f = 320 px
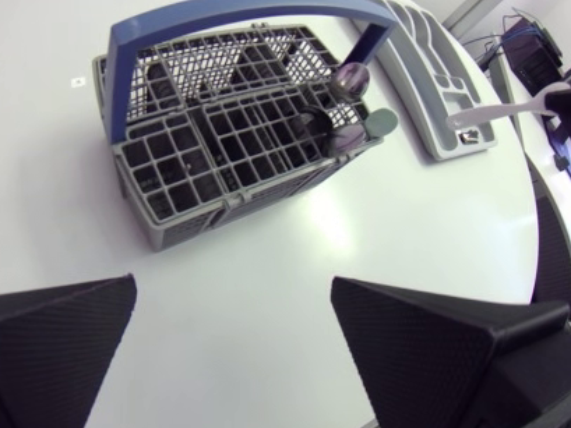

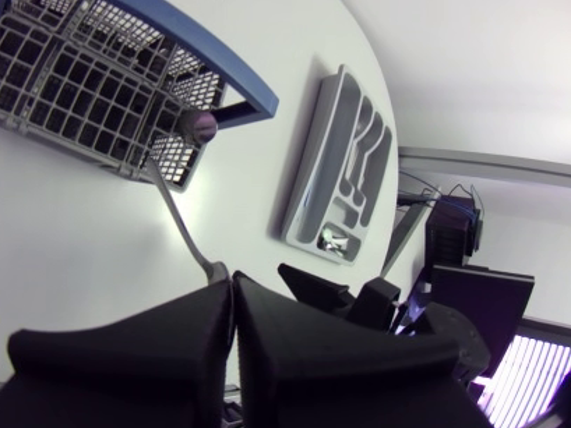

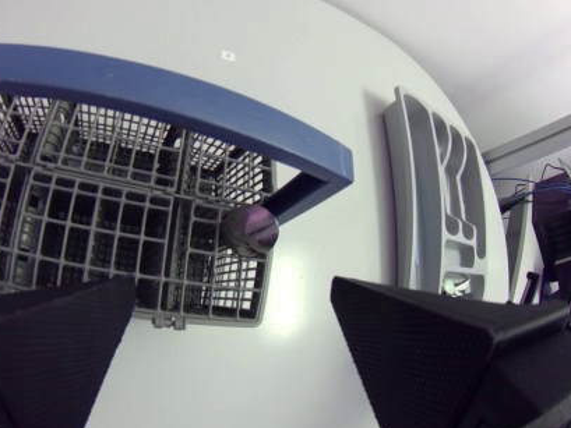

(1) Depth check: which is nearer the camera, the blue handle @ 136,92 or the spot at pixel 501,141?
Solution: The blue handle @ 136,92.
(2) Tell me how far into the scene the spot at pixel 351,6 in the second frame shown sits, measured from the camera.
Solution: 67.2 cm.
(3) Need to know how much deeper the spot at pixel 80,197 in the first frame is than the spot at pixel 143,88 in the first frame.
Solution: 5.8 cm.
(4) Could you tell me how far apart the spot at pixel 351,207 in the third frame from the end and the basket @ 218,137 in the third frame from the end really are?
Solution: 22.6 cm.
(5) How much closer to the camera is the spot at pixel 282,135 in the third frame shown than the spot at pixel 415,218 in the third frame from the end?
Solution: 32.6 cm.
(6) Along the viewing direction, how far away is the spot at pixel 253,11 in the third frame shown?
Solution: 42.7 cm.
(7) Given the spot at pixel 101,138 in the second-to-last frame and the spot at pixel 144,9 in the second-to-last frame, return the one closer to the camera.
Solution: The spot at pixel 144,9 in the second-to-last frame.
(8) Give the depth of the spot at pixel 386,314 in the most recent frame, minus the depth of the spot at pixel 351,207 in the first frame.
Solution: -31.4 cm.
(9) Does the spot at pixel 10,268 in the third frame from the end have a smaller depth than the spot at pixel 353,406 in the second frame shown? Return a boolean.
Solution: False
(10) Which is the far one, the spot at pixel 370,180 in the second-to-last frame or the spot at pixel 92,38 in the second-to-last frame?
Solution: The spot at pixel 370,180 in the second-to-last frame.
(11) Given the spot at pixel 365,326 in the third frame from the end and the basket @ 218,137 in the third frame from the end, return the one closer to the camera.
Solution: The spot at pixel 365,326 in the third frame from the end.
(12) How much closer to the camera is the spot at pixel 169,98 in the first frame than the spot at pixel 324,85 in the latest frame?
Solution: 25.7 cm.
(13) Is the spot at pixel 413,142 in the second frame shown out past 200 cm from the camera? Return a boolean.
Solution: False
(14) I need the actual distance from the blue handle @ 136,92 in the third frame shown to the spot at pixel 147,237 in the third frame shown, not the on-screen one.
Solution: 10.3 cm.
